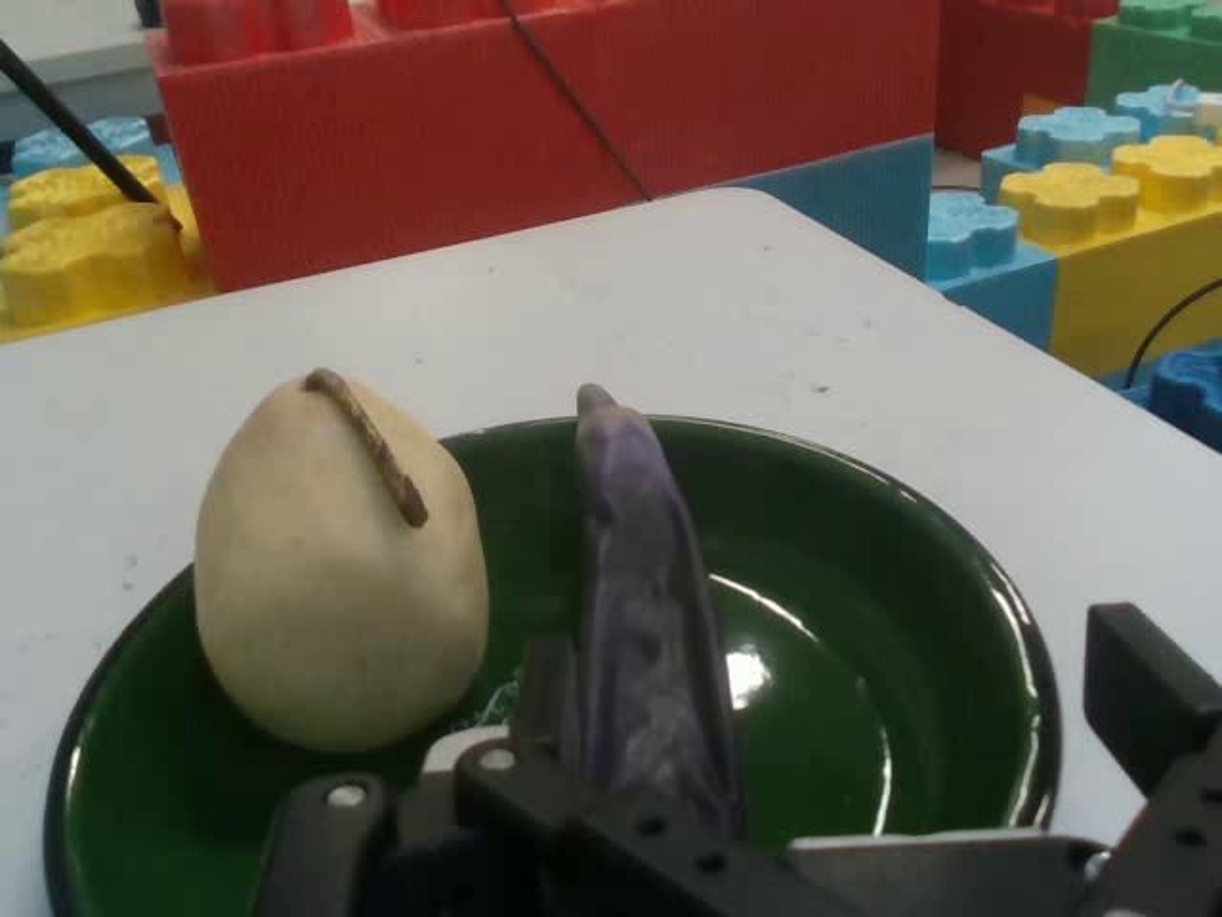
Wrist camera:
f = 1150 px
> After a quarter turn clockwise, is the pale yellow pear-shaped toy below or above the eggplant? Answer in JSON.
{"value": "above"}
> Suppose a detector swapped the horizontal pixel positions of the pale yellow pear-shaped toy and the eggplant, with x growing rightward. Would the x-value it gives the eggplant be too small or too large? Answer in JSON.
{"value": "too small"}
